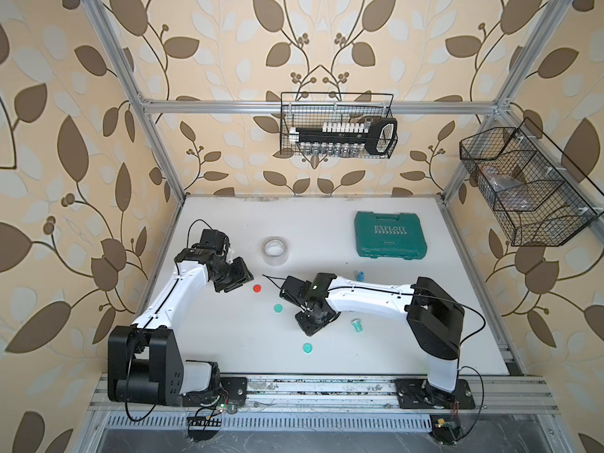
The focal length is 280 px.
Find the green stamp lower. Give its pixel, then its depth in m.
(356, 323), 0.868 m
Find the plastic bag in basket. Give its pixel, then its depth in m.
(512, 194), 0.713 m
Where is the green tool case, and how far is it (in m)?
(376, 235), 1.043 m
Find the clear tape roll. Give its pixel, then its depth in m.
(275, 250), 1.043 m
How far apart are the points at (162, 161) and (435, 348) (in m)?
1.098
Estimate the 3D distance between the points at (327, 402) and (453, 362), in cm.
36.7
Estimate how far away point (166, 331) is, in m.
0.429
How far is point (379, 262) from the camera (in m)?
1.020
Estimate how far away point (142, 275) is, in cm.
99.2
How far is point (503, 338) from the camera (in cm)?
89.3
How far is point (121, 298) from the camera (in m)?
0.868
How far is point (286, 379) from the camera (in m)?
0.785
